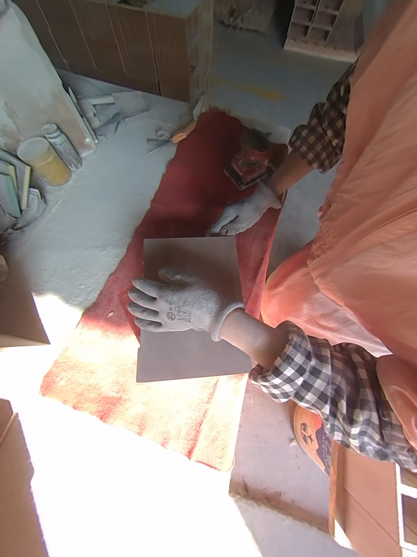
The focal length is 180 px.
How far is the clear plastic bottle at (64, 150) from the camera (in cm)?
53.7
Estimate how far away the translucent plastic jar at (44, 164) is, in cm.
52.2
